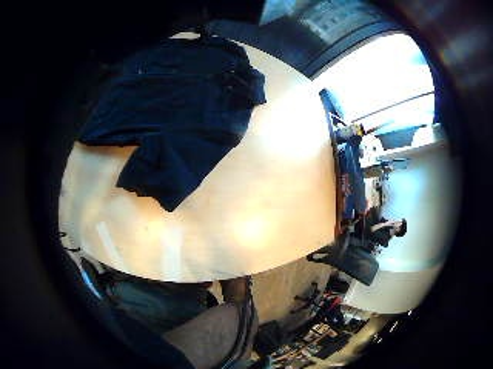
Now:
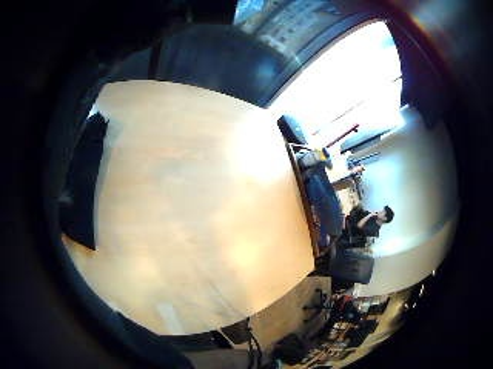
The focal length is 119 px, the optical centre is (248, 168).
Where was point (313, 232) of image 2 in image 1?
[339, 202]
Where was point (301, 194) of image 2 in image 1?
[334, 159]
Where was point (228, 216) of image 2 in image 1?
[268, 145]
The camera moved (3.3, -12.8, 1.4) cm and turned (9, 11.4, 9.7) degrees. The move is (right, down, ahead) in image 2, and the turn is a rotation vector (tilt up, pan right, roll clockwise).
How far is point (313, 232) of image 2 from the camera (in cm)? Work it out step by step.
In image 1: (339, 202)
Lens distortion: too large to triangulate
Estimated depth ~ 41.0 cm
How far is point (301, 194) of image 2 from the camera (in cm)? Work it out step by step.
In image 1: (334, 159)
Lens distortion: too large to triangulate
Estimated depth ~ 48.5 cm
